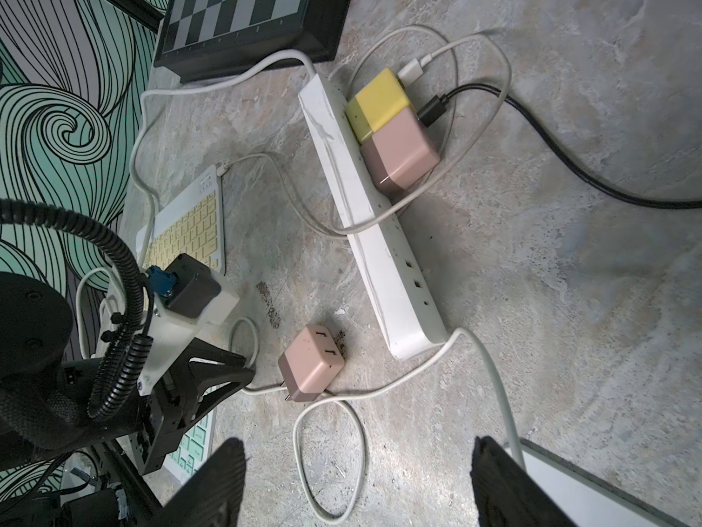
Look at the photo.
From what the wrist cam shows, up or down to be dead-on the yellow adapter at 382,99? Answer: Up
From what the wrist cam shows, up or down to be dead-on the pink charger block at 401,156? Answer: Up
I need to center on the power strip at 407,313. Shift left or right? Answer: Right
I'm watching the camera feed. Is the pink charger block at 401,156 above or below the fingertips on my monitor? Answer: Above
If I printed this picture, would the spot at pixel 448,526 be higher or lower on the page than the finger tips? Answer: Lower
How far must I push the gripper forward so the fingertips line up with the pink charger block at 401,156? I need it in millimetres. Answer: 166 mm
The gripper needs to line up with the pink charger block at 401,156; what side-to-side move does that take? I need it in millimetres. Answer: Right: 32 mm
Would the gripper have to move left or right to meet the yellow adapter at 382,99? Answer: Right
